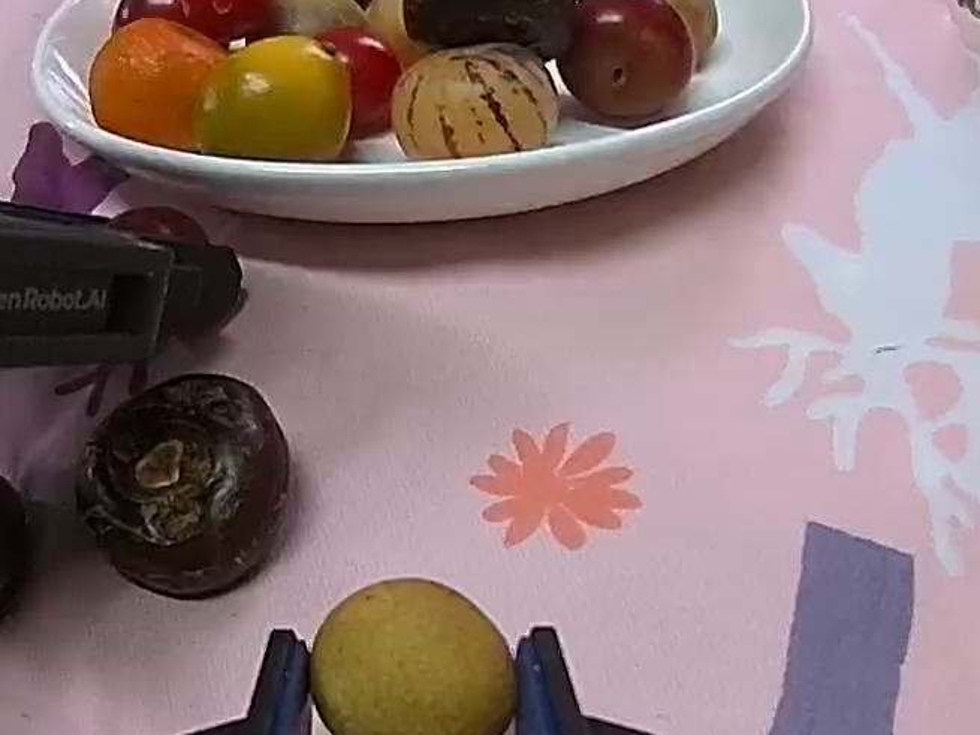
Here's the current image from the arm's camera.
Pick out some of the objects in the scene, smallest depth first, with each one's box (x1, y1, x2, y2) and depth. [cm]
- dark brown round fruit: [76, 374, 290, 599]; 16.3 cm
- striped beige fruit: [392, 45, 560, 160]; 20.6 cm
- yellow tomato: [193, 36, 350, 162]; 21.5 cm
- orange tomato: [88, 18, 227, 150]; 23.1 cm
- red cherry tomato: [317, 27, 404, 141]; 24.5 cm

